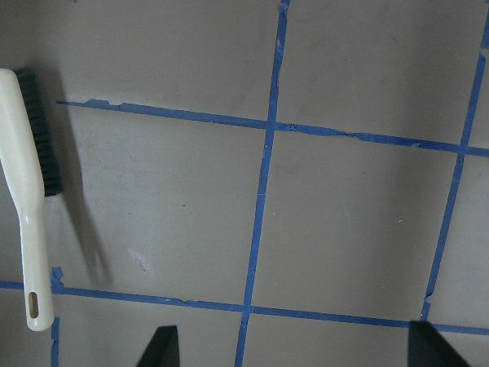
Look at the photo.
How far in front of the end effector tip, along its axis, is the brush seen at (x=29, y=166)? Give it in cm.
25.3cm.
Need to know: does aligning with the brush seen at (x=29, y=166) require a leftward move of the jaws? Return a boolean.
True
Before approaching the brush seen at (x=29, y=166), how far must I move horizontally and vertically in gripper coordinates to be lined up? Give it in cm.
Left: 26.3cm, then up: 6.1cm.
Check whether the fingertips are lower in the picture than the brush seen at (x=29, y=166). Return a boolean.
True.
